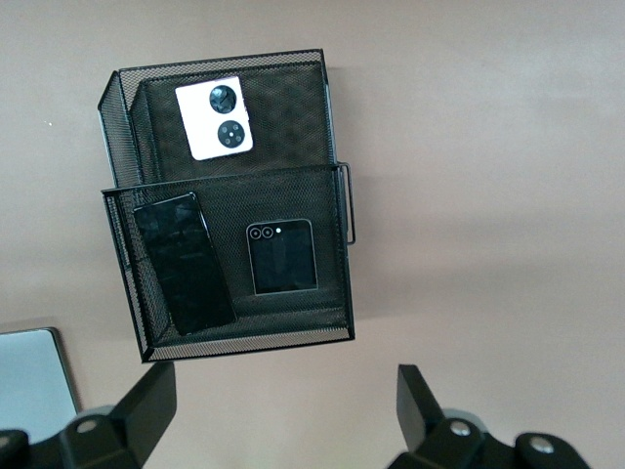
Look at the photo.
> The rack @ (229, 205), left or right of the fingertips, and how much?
83 mm left, approximately.
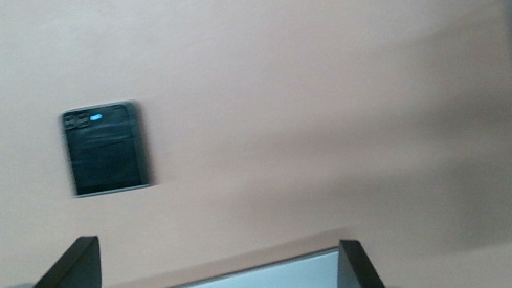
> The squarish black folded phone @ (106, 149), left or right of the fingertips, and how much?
125 mm left, approximately.
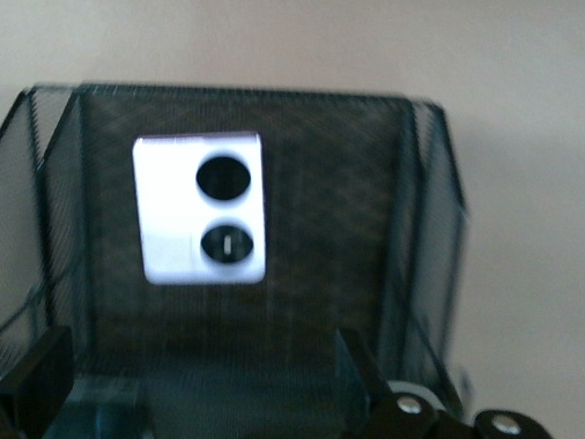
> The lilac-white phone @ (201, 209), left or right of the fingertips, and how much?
11 mm left, approximately.
